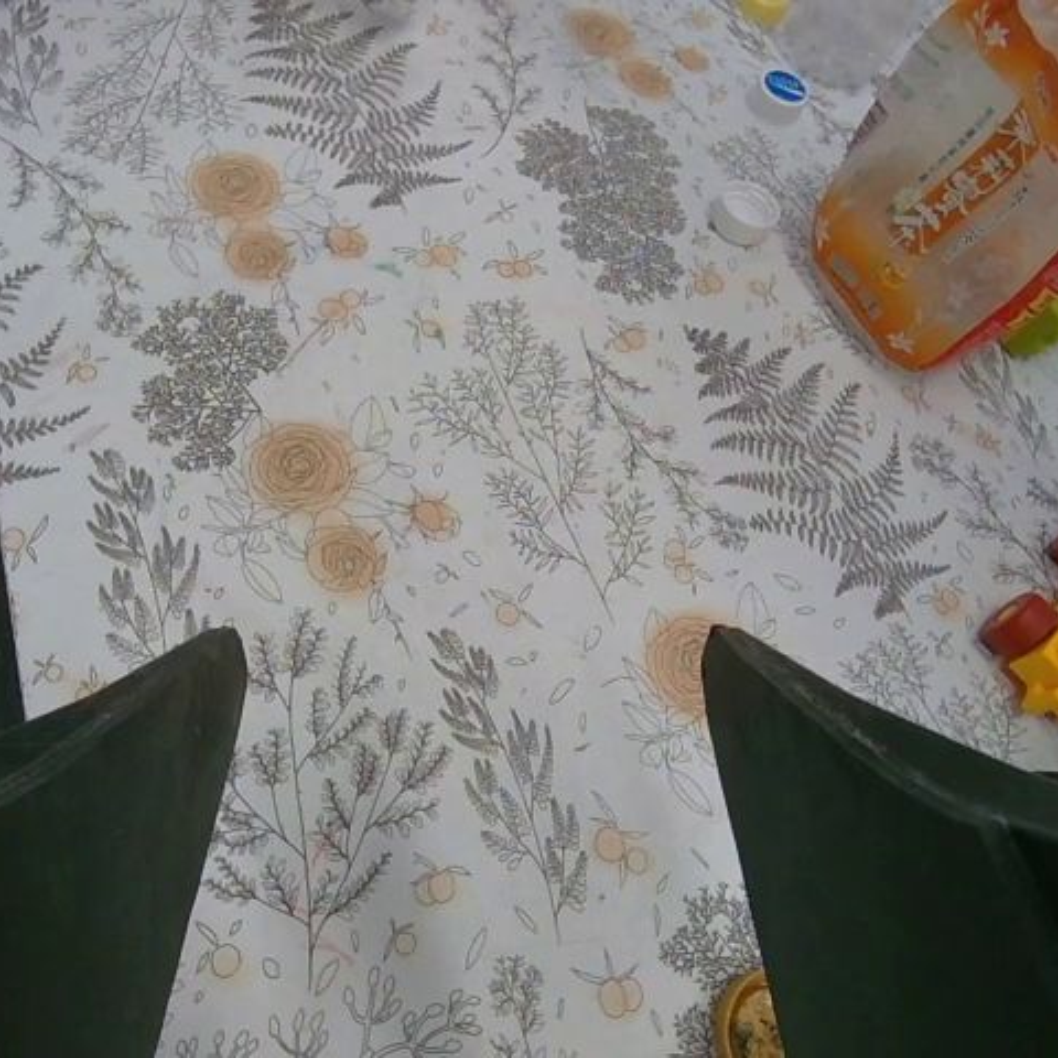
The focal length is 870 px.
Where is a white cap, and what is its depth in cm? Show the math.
Location: (748, 210)
Endpoints: (719, 194), (768, 231)
Apparent size = sqrt((768 - 719)**2 + (231 - 194)**2) = 61 px
Actual size ~ 3.1 cm
Depth = focal length * actual size / apparent size = 870 * 3.1 / 61 = 44.2 cm
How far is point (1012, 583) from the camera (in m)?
0.38
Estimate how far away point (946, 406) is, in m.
0.42
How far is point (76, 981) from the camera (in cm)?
9.1
